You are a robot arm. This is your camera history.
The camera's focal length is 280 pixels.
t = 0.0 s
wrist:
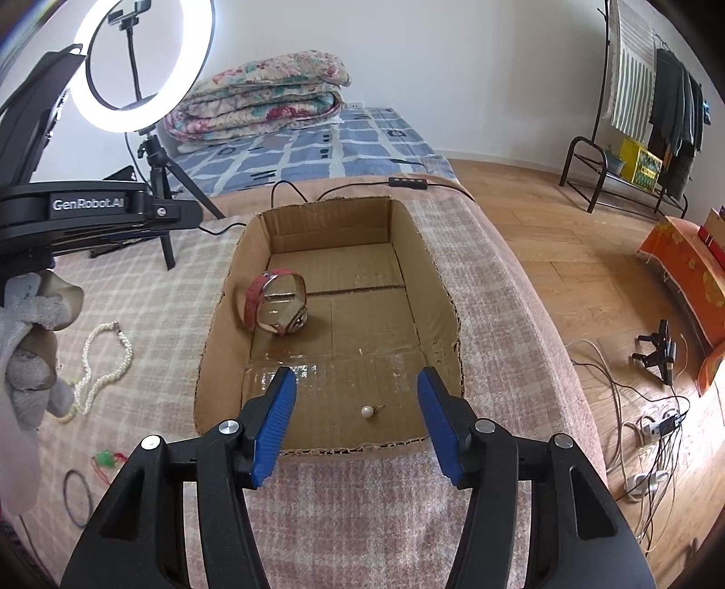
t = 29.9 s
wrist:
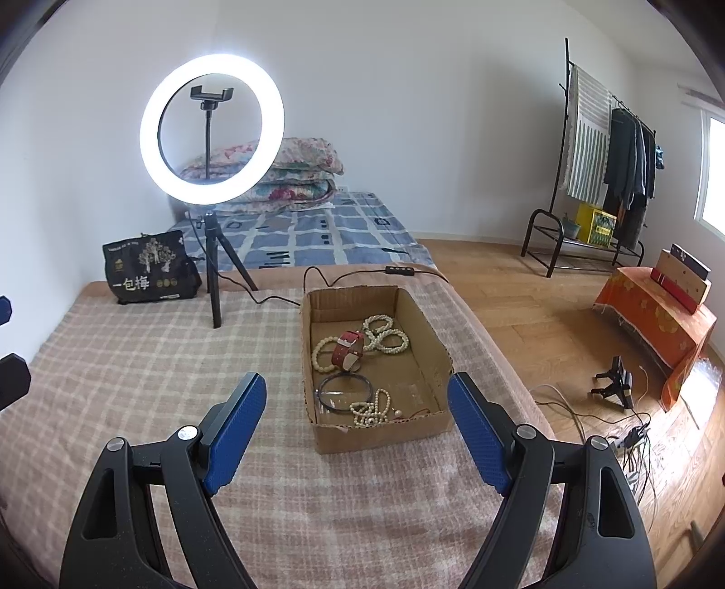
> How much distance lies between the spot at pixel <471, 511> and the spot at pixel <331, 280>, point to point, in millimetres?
507
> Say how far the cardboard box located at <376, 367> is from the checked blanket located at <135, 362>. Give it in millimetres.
400
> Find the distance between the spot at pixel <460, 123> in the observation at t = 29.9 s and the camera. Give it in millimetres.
1413
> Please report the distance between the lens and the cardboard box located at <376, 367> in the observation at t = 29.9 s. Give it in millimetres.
390
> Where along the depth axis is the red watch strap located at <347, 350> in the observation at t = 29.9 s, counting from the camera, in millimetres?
352
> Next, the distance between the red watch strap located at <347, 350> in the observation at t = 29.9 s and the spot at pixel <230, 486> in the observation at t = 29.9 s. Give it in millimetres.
221
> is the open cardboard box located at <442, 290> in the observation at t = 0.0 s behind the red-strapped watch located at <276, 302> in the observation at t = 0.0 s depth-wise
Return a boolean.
False
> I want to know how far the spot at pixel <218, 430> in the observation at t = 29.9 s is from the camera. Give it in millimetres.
73
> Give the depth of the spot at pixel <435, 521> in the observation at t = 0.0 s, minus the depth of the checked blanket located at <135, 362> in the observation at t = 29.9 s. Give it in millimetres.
-209
